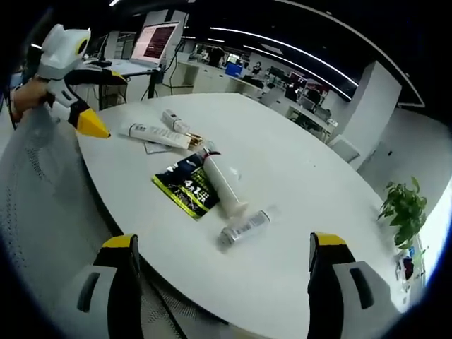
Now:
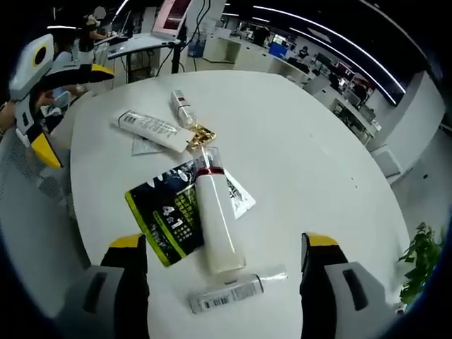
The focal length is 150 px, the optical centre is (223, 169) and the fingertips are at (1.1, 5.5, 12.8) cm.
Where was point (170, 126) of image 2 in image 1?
[174, 132]
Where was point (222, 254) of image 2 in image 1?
[234, 198]
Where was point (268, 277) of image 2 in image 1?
[269, 213]
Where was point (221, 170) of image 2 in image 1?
[219, 153]
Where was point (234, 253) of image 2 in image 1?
[240, 197]
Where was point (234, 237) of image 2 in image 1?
[239, 187]
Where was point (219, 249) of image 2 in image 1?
[232, 196]
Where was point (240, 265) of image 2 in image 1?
[247, 202]
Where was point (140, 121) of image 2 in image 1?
[150, 129]
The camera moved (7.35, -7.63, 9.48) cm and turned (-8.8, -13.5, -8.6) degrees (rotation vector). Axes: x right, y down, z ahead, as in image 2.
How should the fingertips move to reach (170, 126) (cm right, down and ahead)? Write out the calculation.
Match in image 1: (174, 132)
Lens distortion: small
Without the rotation = (174, 132) rotated by (8.8, 13.5, 8.6) degrees = (217, 104)
Parallax in x = 217 − 170 = 47 px
Pixels from centre = 217 − 223 = -6 px
Depth = (focal length × move right − pixels from centre × move ahead) / parallax = (150 × 7.35 − (-6) × 9.48) / 47 = (1102.5 − (-56.88)) / 47 = 1159.38 / 47 = 24.7 cm
Right of the camera ≈ -9.5 cm
Down from the camera ≈ -7.8 cm
Offset = (right, down, depth) − fingertips = (-9.5, -7.8, 24.7) − (1.1, 5.5, 12.8) = (-10.6, -13.3, 11.9) cm
Between the fingers? no
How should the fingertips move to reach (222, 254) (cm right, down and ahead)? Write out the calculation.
Match in image 1: (234, 198)
Lens distortion: too large to triangulate
Depth ≈ 14.0 cm
Right of the camera ≈ -0.1 cm
Down from the camera ≈ 9.0 cm
Offset = (right, down, depth) − fingertips = (-0.1, 9.0, 14.0) − (1.1, 5.5, 12.8) = (-1.2, 3.5, 1.2) cm
Between the fingers? no
